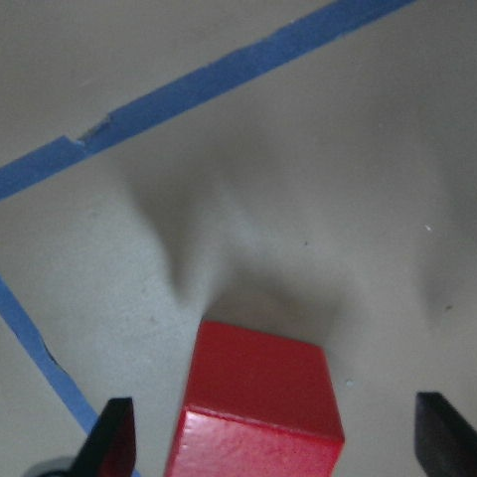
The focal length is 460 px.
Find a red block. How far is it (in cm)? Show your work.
Position in the image: (260, 416)
Opposite edges: (184, 397), (342, 434)
Apparent span = √((342 - 184)² + (434 - 397)²) = 162 px
Real span ≈ 4.9 cm
Depth = focal length × real span / apparent span = 460 × 4.9 / 162 = 13.9 cm
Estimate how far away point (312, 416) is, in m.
0.144
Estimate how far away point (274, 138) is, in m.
0.152
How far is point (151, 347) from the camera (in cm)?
18.4
